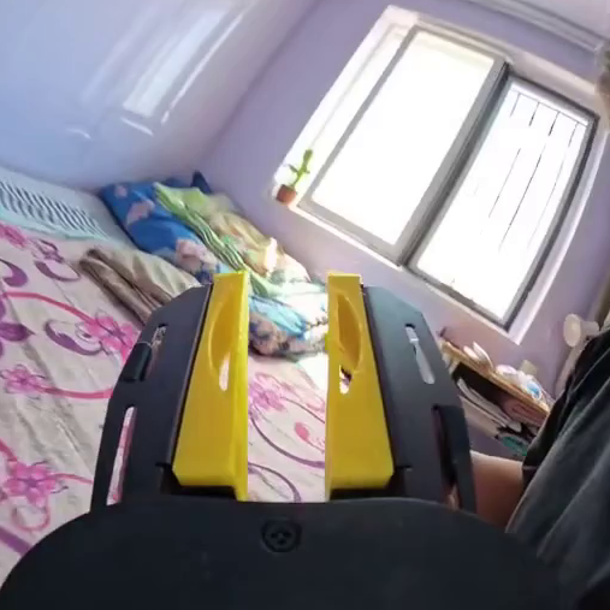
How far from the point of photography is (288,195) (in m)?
2.375

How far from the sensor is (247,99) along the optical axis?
242.6 centimetres

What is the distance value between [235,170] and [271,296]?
4.477 ft

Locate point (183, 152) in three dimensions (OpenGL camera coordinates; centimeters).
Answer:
(-93.2, 116.2, -231.4)

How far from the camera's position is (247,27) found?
1908 millimetres

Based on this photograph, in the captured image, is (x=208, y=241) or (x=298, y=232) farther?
(x=298, y=232)

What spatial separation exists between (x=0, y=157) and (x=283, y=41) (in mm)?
2287

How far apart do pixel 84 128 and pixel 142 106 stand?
412mm

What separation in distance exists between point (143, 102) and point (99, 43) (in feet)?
1.700

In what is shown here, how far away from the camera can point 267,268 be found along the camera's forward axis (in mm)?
1783

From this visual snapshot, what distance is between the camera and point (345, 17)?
83.92 inches

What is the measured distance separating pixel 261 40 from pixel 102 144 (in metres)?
1.470

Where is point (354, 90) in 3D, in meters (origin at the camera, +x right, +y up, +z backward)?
(0.405, 1.663, -2.300)

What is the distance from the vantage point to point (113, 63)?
1.403m

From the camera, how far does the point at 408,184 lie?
2245 mm

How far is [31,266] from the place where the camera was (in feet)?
2.745

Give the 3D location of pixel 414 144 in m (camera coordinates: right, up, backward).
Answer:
(0.811, 1.148, -2.216)

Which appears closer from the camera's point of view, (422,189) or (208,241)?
(208,241)

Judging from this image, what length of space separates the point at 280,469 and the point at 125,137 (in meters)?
2.108

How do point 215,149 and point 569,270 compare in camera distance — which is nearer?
point 569,270

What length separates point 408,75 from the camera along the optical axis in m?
2.180
